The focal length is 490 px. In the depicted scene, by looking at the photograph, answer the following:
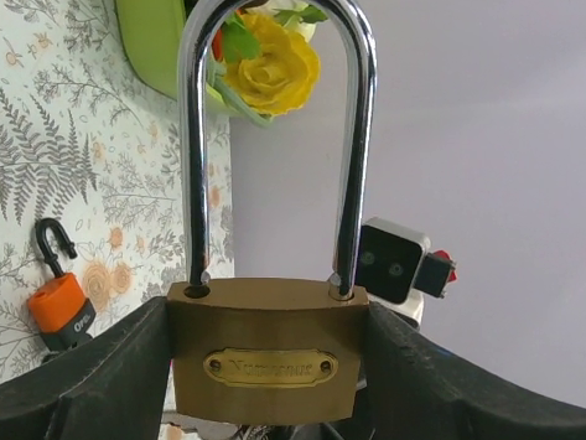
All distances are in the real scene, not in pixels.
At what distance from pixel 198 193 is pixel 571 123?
75.2cm

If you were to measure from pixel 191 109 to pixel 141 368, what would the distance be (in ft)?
0.192

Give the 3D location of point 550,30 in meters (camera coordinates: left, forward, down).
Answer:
(-0.378, 0.744, -0.277)

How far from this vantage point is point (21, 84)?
34.3cm

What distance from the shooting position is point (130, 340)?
0.103 m

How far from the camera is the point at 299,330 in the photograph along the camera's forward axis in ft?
0.440

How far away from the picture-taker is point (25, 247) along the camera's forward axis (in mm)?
332

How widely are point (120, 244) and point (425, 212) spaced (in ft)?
1.564

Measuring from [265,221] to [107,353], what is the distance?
71.3cm

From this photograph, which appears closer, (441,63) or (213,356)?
(213,356)

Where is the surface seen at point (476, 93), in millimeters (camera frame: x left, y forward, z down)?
(-276, 758, -190)

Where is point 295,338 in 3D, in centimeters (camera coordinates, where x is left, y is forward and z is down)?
(-0.1, 13.5, 3.4)

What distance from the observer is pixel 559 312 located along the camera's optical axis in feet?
2.317

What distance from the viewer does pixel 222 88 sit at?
51.5cm

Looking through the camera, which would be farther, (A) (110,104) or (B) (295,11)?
(B) (295,11)

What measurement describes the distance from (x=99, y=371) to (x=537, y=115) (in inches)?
30.80

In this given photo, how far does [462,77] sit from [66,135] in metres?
0.598

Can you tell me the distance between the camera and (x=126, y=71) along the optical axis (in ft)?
1.600

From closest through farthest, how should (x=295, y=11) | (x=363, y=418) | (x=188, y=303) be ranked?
(x=188, y=303) < (x=363, y=418) < (x=295, y=11)

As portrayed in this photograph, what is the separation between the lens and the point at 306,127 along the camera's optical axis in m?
0.807

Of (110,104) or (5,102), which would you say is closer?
(5,102)

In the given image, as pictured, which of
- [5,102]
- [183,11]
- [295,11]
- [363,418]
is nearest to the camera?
[363,418]

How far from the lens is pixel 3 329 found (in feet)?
1.001
